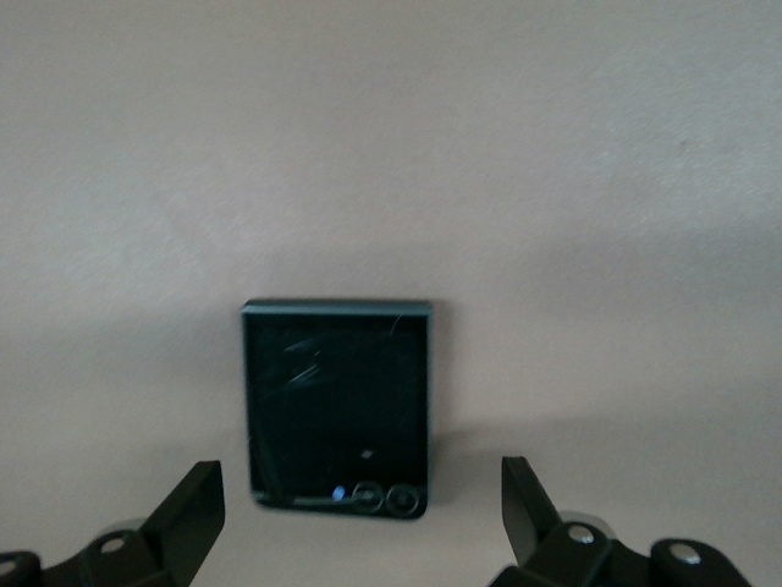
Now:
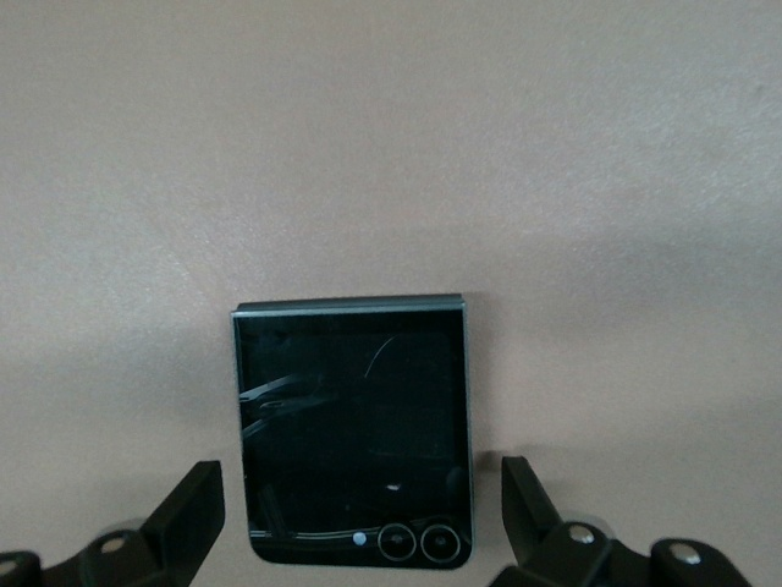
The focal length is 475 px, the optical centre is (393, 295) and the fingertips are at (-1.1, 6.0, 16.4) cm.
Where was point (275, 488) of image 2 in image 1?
[272, 452]
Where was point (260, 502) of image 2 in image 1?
[260, 465]
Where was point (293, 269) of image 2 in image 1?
[294, 271]
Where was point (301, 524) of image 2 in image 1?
[292, 480]
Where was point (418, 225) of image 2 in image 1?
[398, 241]
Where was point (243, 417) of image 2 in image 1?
[248, 393]
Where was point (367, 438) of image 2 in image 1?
[348, 415]
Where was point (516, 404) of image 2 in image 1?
[472, 390]
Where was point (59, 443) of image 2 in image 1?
[93, 408]
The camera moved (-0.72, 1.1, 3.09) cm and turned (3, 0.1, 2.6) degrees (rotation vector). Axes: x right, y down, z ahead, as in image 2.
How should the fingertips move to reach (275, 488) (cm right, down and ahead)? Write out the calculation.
Same point in image 1: (272, 452)
Lens distortion: small
Corrected for the turn = (272, 452) rotated by (-3, -0.1, -2.6) degrees = (277, 486)
Parallax in x = 277 − 275 = 2 px, too small to triangulate
Depth ≈ 14.5 cm
Right of the camera = (x − centre x) × depth / focal length = (275 − 393) × 14.5 / 475 = -3.6 cm
Down from the camera = (y − centre y) × depth / focal length = (488 − 295) × 14.5 / 475 = 5.9 cm
Offset = (right, down, depth) − fingertips = (-3.6, 5.9, 14.5) − (-1.1, 6.0, 16.4) = (-2.5, -0.1, -1.9) cm
Between the fingers? maybe
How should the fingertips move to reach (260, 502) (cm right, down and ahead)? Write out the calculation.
Same point in image 1: (260, 465)
Lens distortion: small
Corrected for the turn = (260, 465) rotated by (-3, -0.1, -2.6) degrees = (265, 500)
Parallax in x = 265 − 260 = 5 px, too small to triangulate
Depth ≈ 14.6 cm
Right of the camera = (x − centre x) × depth / focal length = (260 − 393) × 14.6 / 475 = -4.1 cm
Down from the camera = (y − centre y) × depth / focal length = (502 − 295) × 14.6 / 475 = 6.4 cm
Offset = (right, down, depth) − fingertips = (-4.1, 6.4, 14.6) − (-1.1, 6.0, 16.4) = (-3.0, 0.4, -1.8) cm
Between the fingers? maybe
